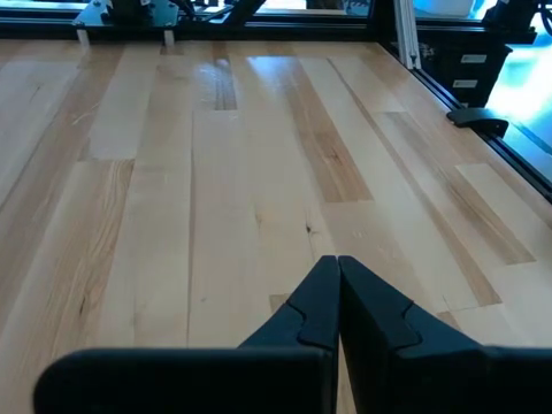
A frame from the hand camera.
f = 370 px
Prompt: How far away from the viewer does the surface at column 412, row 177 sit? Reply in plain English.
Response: Relative to the camera, the surface at column 412, row 177 sits at a depth of 12.1 in.

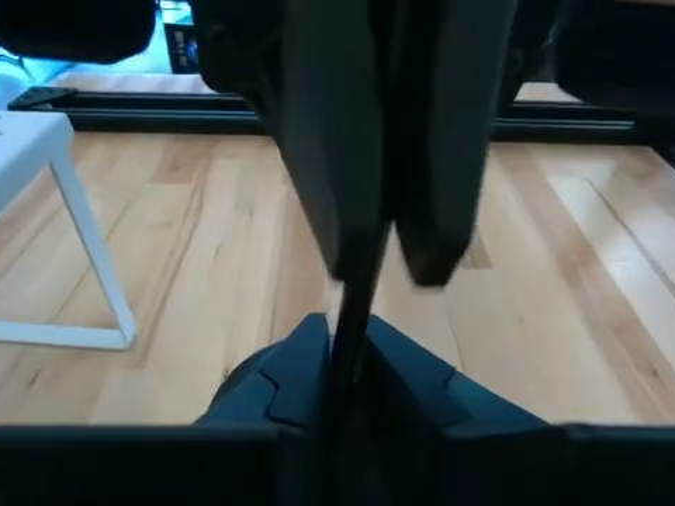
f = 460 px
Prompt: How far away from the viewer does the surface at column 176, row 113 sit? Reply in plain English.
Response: Relative to the camera, the surface at column 176, row 113 sits at a depth of 21.3 in.

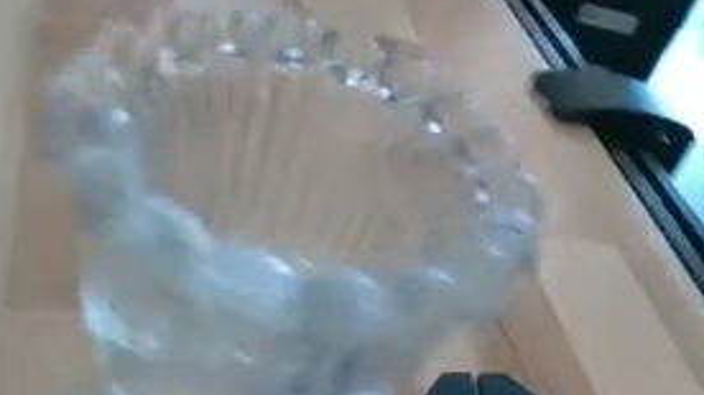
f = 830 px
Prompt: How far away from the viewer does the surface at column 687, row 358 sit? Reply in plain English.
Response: Relative to the camera, the surface at column 687, row 358 sits at a depth of 8.2 in.

